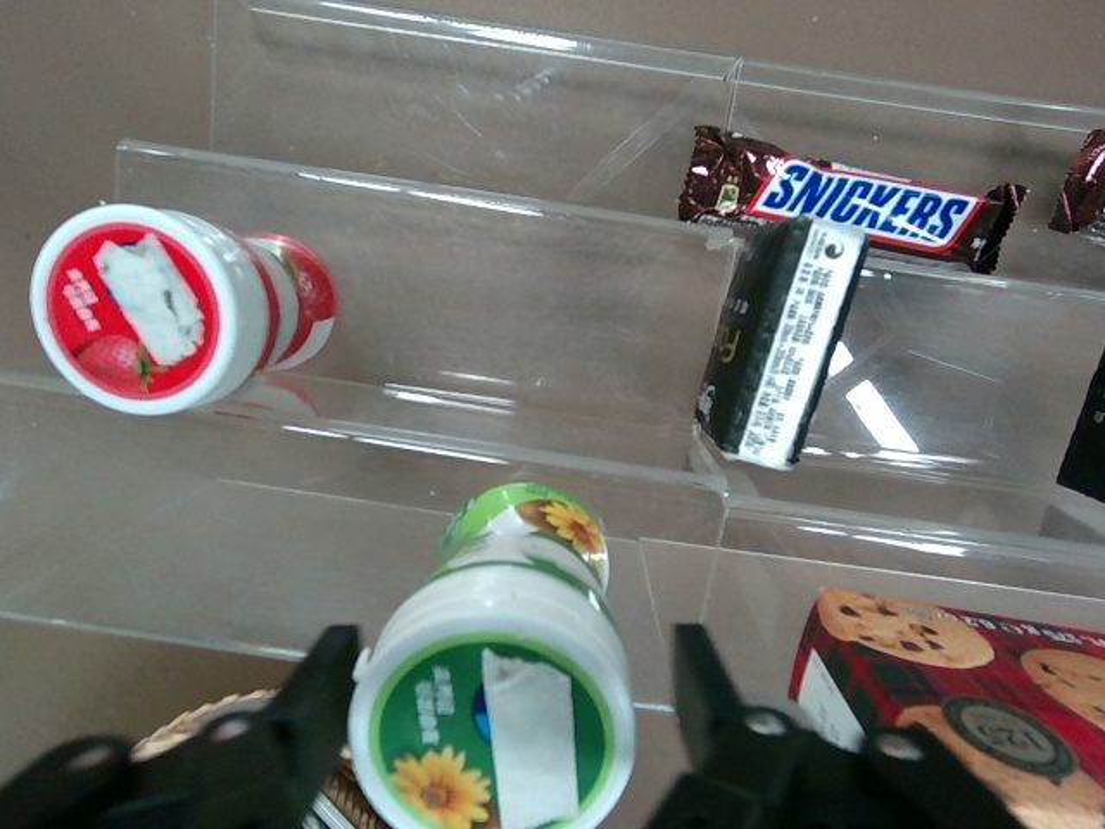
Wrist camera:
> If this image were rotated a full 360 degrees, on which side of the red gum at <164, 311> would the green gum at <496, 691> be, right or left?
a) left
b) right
b
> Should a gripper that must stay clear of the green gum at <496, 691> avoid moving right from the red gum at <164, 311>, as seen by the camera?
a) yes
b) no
a
